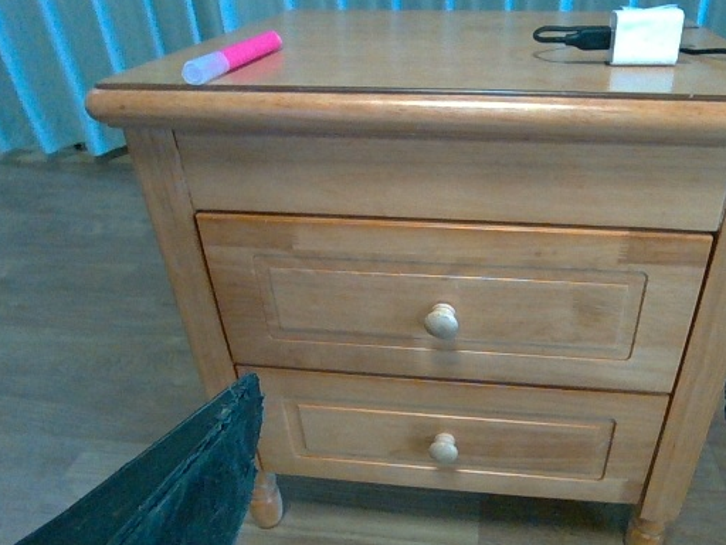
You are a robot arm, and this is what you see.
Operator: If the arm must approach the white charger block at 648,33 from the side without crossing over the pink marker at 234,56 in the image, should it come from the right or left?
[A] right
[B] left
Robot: [A] right
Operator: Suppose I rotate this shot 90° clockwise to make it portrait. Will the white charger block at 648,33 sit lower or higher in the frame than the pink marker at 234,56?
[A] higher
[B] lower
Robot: [B] lower
